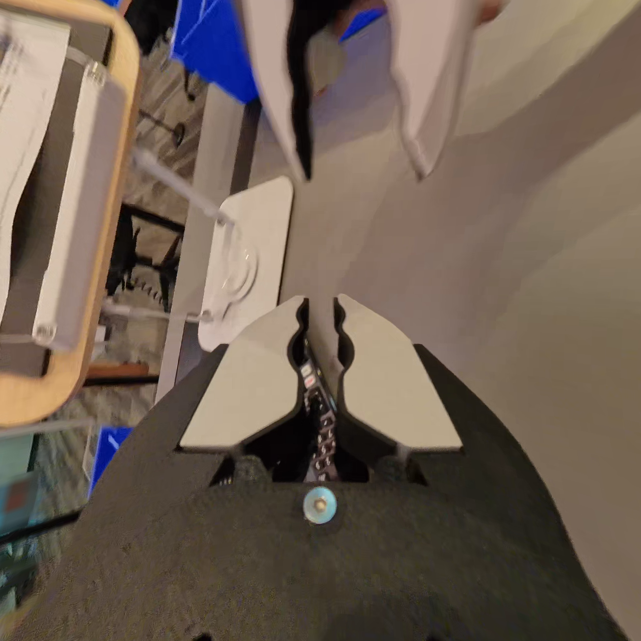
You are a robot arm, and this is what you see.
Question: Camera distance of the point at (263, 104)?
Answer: 0.380 metres, roughly.

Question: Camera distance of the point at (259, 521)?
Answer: 0.047 metres, roughly.

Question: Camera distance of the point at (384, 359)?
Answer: 0.087 metres, roughly.

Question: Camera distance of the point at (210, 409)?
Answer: 0.071 metres, roughly.

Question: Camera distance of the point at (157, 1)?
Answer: 1.610 metres, roughly.

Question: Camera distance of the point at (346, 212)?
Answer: 0.262 metres, roughly.

